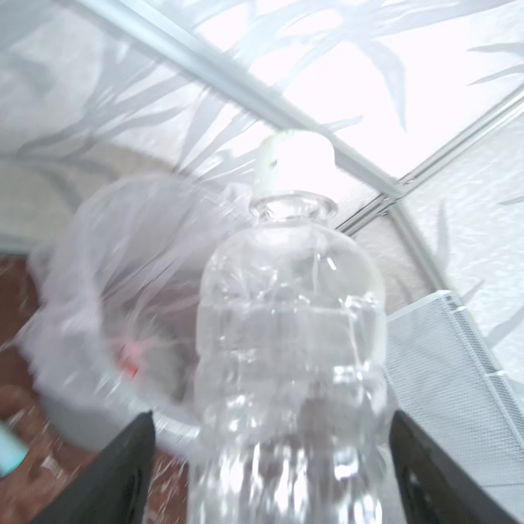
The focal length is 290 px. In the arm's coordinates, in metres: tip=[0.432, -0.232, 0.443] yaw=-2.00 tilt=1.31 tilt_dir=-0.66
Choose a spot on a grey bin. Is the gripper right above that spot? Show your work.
Grey bin: pixel (76, 428)
Going straight down, the gripper lands: below the image
Gap right in the image ~ 0.015 m
Gap up in the image ~ 0.092 m
Image right, in the arm's axes = (cos(yaw), sin(yaw)) = (cos(-2.00), sin(-2.00)) = (-0.416, -0.909)
Image up, in the arm's axes = (-sin(yaw), cos(yaw)) = (0.909, -0.416)
Move = gap right * image right + gap up * image up = 0.015 * (-0.416, -0.909) + 0.092 * (0.909, -0.416) = (0.077, -0.052) m
Goal = tip + move = (0.432, -0.232) + (0.077, -0.052) = (0.509, -0.284) m
Length of the move = sqrt(0.077**2 + (-0.052)**2) = 0.093 m
Lined up (within 0.02 m)? 0.093 >= 0.02, so no
